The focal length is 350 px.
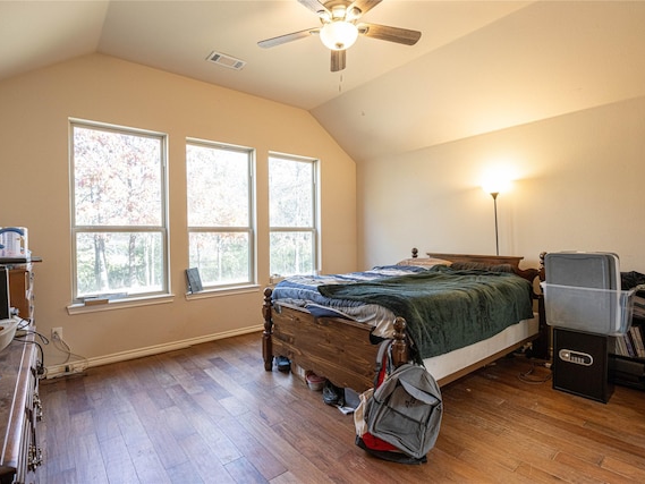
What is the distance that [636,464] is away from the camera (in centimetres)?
177

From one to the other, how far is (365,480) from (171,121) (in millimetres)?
3635

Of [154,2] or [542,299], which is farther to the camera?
[542,299]

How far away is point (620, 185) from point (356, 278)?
2.45 m

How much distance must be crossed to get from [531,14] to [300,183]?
3114mm

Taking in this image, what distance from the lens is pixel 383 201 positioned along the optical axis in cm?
503

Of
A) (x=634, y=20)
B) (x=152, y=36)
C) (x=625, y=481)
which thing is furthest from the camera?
(x=152, y=36)

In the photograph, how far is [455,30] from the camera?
9.48 feet

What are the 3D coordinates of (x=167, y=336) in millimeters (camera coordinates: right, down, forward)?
(-1633, 991, 3670)

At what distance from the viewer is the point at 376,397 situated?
1877 millimetres

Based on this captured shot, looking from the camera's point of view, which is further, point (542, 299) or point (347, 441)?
point (542, 299)

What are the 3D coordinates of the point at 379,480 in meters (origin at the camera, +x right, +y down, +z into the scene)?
(0.28, 1.18, 1.71)

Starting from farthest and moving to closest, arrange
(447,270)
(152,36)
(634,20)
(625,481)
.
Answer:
(447,270) > (152,36) > (634,20) > (625,481)

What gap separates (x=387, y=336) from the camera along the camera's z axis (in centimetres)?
210

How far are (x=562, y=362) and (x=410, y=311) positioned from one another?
149 cm

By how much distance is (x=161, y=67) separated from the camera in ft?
11.6

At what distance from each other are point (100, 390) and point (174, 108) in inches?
109

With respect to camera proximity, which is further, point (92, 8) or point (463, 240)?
point (463, 240)

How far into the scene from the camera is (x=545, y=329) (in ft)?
10.7

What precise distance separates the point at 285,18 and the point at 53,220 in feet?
8.59

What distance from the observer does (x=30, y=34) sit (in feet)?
7.77

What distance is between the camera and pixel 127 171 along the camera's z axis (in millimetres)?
3532

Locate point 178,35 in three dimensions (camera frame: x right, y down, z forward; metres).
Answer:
(-1.23, -1.76, 2.97)
